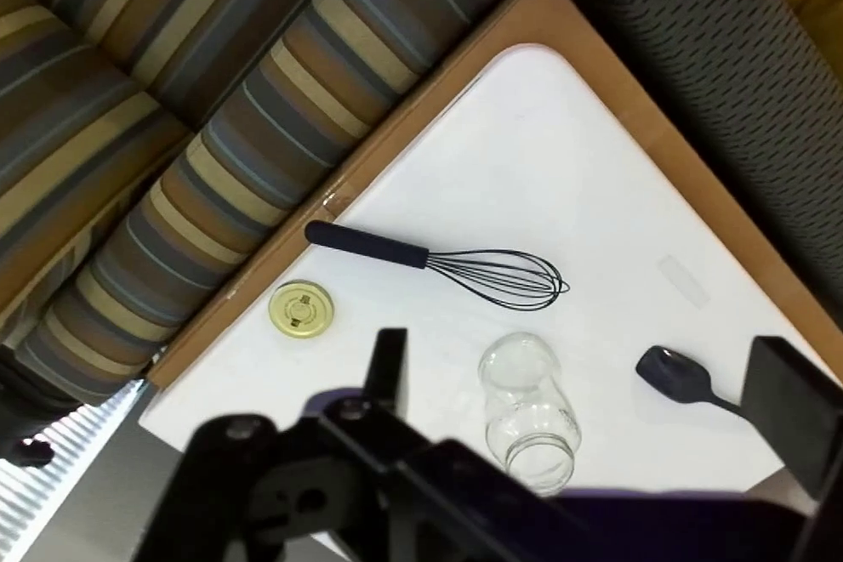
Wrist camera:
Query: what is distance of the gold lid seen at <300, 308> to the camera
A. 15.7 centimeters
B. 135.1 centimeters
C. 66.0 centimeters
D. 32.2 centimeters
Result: C
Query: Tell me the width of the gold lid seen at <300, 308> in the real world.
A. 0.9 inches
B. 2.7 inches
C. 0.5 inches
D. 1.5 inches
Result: B
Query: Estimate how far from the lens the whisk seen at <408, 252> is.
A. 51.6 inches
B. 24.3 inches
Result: B
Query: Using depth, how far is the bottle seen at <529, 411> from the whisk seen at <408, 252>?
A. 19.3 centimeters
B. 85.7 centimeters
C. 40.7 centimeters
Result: A
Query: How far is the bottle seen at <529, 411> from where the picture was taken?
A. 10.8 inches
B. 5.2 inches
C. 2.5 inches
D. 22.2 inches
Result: D
